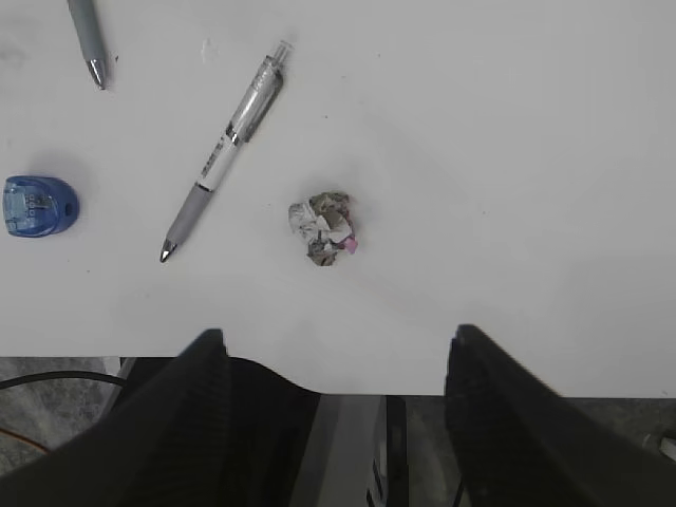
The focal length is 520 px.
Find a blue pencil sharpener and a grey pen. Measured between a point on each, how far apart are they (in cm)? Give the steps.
Blue pencil sharpener: pixel (40, 206), depth ≈ 31.2 cm
Grey pen: pixel (264, 89), depth ≈ 29.4 cm
Offset across the image ≈ 15.1 cm
Depth offset = 31.2 − 29.4 = 1.8 cm
Straight-line distance = √(offset across the image² + depth offset²) = √(15.1² + 1.8²) = 15.2 cm
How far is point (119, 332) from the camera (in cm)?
33.8
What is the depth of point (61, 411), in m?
1.24
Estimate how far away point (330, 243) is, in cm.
29.3
